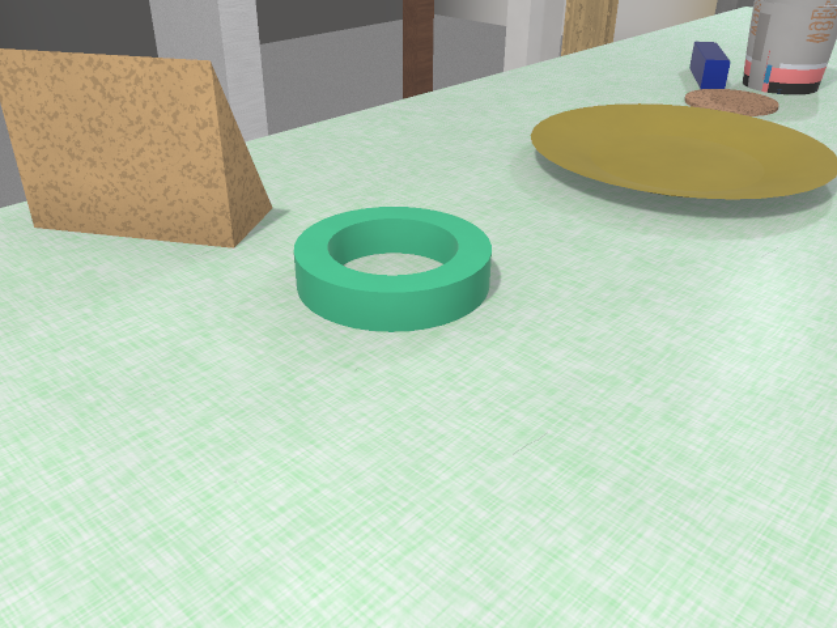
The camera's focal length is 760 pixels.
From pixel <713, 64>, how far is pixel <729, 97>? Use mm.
52

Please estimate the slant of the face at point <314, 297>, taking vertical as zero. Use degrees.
0

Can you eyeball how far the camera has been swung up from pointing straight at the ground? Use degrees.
59

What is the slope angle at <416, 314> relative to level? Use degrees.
90

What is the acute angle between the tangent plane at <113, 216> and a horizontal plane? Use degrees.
90

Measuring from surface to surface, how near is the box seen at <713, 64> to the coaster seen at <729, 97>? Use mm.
8

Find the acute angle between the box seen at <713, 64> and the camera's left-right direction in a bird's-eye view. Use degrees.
79

